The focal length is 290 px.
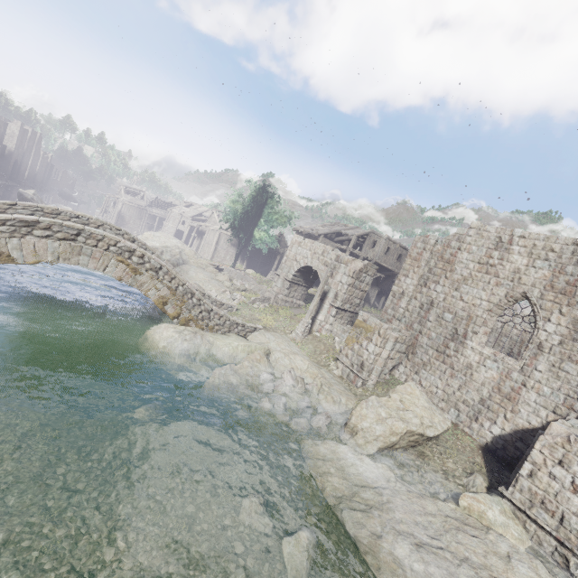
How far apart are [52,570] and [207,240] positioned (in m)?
46.3

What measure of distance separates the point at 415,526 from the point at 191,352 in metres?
11.0

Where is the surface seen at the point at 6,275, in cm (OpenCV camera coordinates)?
(-1611, -75, 1650)

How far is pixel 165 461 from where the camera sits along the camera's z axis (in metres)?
8.59

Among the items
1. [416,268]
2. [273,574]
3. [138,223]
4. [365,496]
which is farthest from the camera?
[138,223]

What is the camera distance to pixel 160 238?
1693 inches

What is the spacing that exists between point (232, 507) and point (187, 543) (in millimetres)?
1417

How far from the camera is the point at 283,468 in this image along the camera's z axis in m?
9.59

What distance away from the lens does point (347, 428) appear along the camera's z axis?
1129cm

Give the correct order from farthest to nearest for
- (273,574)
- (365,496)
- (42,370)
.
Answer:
(42,370) → (365,496) → (273,574)

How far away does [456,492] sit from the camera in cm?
1010

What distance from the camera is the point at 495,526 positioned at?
8781 millimetres

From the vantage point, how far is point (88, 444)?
828cm

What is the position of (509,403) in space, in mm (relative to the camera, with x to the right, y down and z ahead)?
(9557, 4944, 12508)

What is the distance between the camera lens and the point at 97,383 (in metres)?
10.8

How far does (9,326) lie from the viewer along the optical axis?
12.1m

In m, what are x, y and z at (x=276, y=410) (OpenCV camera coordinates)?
(-0.52, 5.21, 12.39)

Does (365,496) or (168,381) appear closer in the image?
(365,496)

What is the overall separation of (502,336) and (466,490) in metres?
15.0

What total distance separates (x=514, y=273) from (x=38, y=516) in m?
18.5

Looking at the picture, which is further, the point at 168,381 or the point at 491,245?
the point at 491,245

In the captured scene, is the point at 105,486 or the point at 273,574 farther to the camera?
the point at 105,486

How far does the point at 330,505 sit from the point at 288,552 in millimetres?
2085
